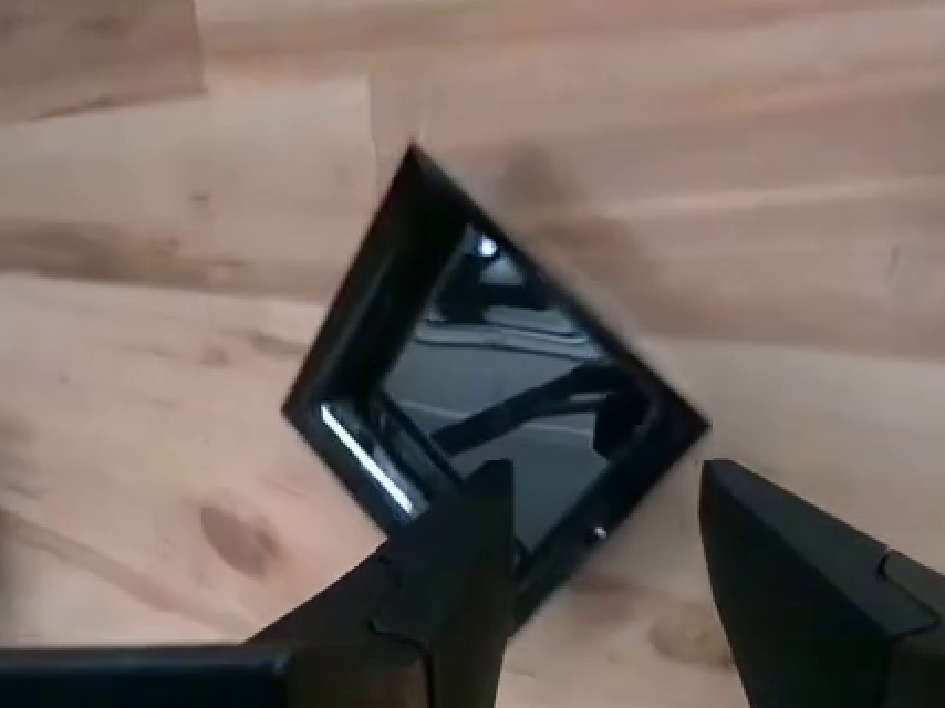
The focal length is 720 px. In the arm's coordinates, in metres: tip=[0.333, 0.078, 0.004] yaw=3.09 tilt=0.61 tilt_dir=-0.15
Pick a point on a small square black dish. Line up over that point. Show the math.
Small square black dish: pixel (490, 408)
Going straight down, the gripper lands at: (643, 465)
Gap right in the picture ≈ -0.031 m
Gap up in the picture ≈ 0.003 m
Picture right, in the arm's axes = (cos(yaw), sin(yaw)) = (cos(3.09), sin(3.09)) = (-0.999, 0.052)
Picture up, in the arm's axes = (-sin(yaw), cos(yaw)) = (-0.052, -0.999)
Move = gap right * picture right + gap up * picture up = -0.031 * (-0.999, 0.052) + 0.003 * (-0.052, -0.999) = (0.031, -0.005) m
Goal = tip + move = (0.333, 0.078) + (0.031, -0.005) = (0.364, 0.073) m
Length of the move = sqrt(0.031^2 + (-0.005)^2) = 0.031 m
Lined up already (within 0.02 m)? 0.031 >= 0.02, so no
